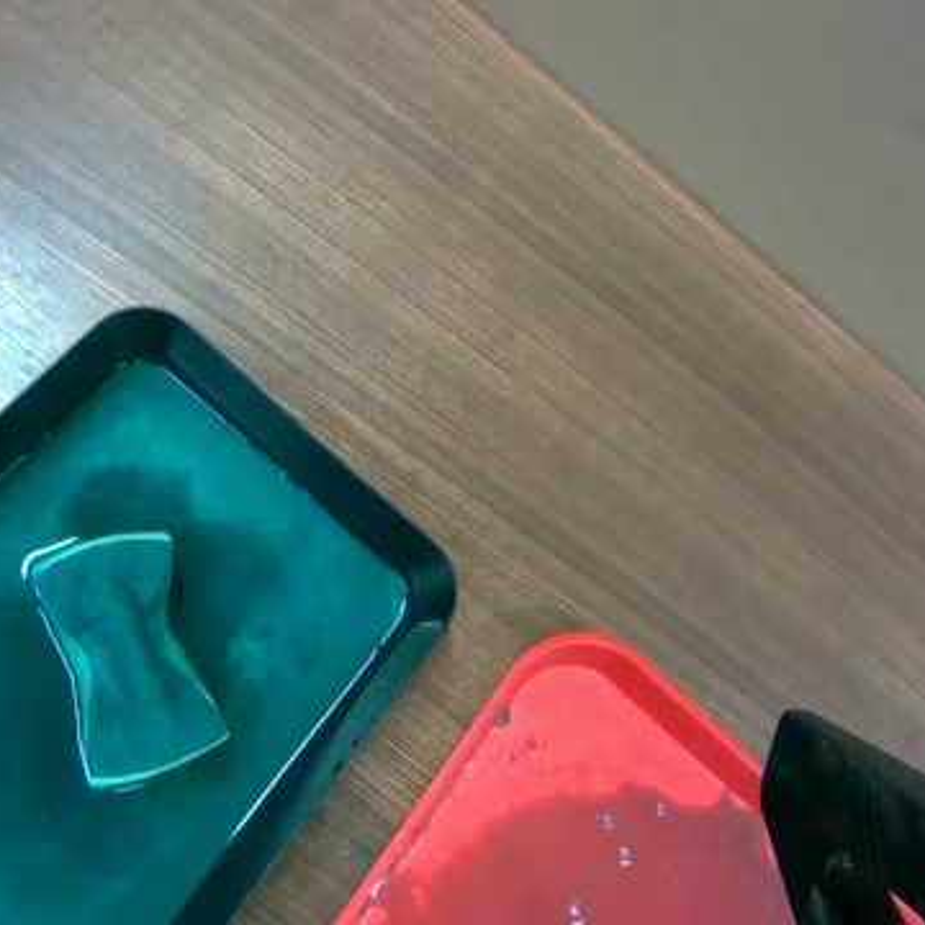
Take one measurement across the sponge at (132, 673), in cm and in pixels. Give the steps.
Actual span ~ 9.0 cm
Opposite edges: (91, 540), (163, 773)
Span in the image = sqrt((163 - 91)**2 + (773 - 540)**2) = 244 px
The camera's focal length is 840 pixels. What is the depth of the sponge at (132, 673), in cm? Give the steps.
Distance = focal length * actual span / span in the image = 840 * 9.0 / 244 = 31.0 cm
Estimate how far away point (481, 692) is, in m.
0.378
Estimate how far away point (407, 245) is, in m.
0.431
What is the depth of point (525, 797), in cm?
36.7
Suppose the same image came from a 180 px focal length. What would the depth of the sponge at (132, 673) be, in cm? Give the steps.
Distance = focal length * actual span / span in the image = 180 * 9.0 / 244 = 6.6 cm
